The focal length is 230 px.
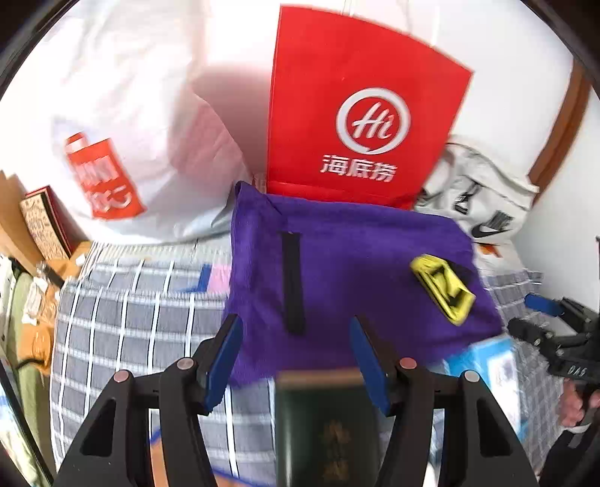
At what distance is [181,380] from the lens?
0.208 feet

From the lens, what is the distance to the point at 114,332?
7.39 inches

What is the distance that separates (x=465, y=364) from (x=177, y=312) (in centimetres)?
32.5

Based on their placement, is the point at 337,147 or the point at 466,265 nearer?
the point at 337,147

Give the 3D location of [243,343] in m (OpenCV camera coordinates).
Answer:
(-0.042, 0.067, 0.174)

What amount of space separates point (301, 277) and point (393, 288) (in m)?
0.118

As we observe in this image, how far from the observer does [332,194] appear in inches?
11.65

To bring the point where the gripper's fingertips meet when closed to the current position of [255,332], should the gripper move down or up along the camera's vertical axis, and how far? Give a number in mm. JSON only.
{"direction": "down", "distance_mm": 28}

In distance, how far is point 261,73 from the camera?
233mm

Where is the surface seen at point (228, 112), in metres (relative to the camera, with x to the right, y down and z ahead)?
(-0.098, -0.212, 0.271)

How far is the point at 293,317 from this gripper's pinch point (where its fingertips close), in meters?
0.104

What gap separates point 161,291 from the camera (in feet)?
0.745

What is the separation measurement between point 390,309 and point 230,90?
359mm

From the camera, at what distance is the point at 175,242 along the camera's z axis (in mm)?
263

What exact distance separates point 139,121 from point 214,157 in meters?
0.093

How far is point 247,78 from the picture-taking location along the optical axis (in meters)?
0.236

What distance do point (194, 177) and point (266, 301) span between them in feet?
0.449

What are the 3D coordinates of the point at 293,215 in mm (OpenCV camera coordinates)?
(-4, -59, 297)

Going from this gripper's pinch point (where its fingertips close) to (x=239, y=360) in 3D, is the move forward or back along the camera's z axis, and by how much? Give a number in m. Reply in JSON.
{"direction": "forward", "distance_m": 0.037}

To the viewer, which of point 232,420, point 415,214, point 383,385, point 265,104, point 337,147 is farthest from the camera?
point 415,214

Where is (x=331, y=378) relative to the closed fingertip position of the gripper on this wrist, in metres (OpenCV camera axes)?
(0.026, 0.052, 0.021)

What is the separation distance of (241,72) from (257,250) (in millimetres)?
248

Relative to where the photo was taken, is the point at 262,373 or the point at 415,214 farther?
the point at 415,214

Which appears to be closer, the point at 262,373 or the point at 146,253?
the point at 262,373

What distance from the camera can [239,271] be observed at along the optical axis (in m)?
0.221

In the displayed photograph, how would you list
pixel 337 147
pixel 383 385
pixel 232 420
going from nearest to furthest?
1. pixel 383 385
2. pixel 232 420
3. pixel 337 147

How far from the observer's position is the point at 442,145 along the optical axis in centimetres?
22.9
